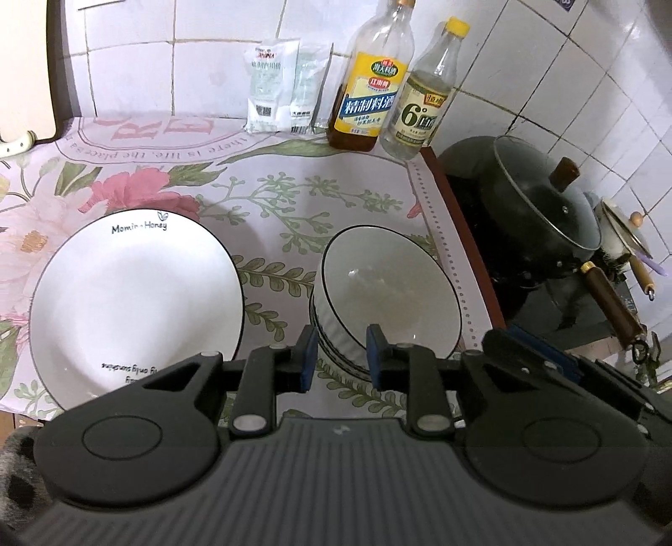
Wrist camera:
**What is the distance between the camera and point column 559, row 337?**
I'd estimate 51.3 centimeters.

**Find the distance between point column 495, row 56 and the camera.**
The camera is 38.4 centimeters from point column 495, row 56.

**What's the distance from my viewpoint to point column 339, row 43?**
It's about 36.5 centimeters away.

